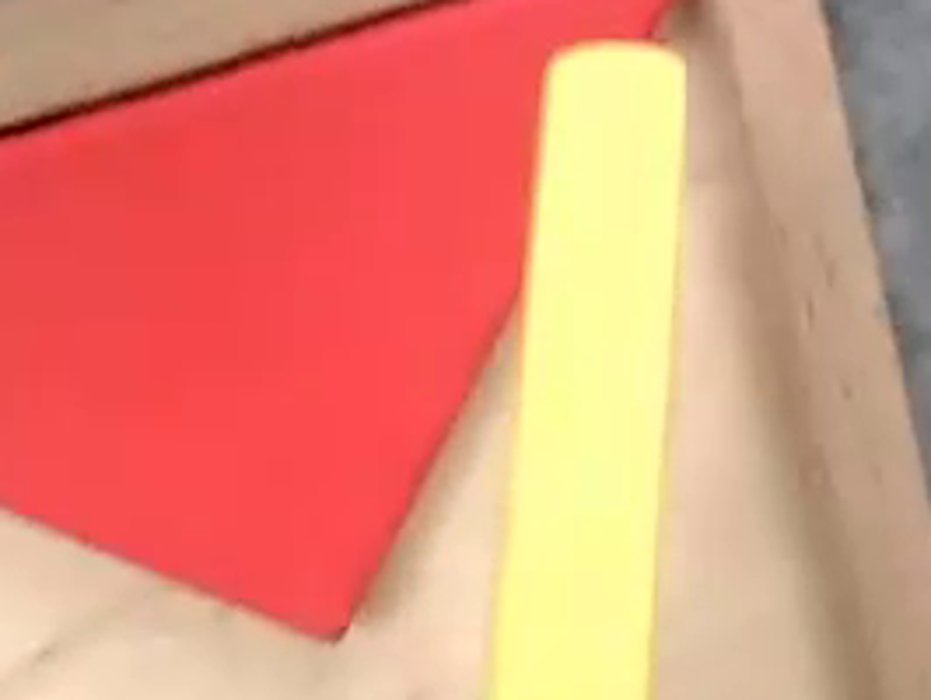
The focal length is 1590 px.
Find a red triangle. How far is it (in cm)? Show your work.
Pixel: (141, 341)
Endpoints: (106, 107), (260, 609)
Apparent size = √((260 − 106)² + (609 − 107)²) = 525 px
Physical size ≈ 4.8 cm
Depth = focal length × physical size / apparent size = 1590 × 4.8 / 525 = 14.5 cm
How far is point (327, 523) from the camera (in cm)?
15.1
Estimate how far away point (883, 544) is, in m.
0.17
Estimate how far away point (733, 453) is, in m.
0.17
